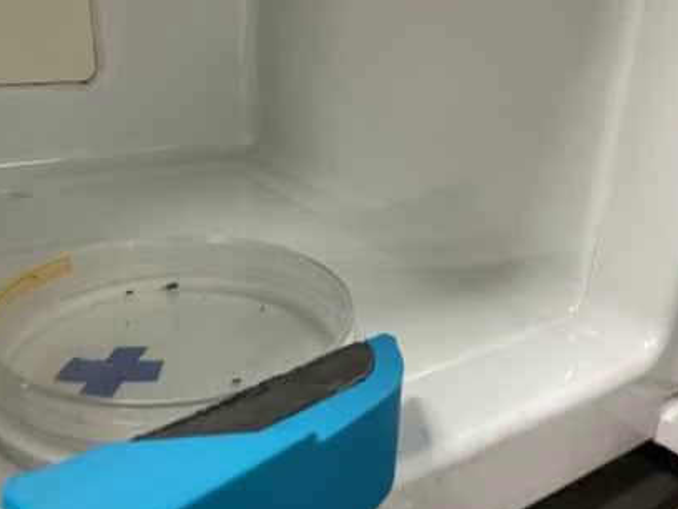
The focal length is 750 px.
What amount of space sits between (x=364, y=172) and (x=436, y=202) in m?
0.044

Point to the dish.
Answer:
[238, 323]

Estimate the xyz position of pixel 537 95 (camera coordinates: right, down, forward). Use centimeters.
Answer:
(6.1, -4.9, 22.7)

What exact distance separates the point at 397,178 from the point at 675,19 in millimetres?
125

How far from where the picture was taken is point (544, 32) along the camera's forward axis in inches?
8.66

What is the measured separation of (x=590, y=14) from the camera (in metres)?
0.205

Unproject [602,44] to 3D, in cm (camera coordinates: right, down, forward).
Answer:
(7.3, -5.8, 20.4)

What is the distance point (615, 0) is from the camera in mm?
198

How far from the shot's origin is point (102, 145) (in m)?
0.349

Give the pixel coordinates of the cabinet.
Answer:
[421,64]

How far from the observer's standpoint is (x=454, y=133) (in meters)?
0.260

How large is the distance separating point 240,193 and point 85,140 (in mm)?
75

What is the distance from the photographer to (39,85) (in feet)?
1.062

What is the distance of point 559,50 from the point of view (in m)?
0.217

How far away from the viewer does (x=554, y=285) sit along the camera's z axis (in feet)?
0.772

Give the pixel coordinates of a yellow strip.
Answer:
[54,268]

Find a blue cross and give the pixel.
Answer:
(107, 373)
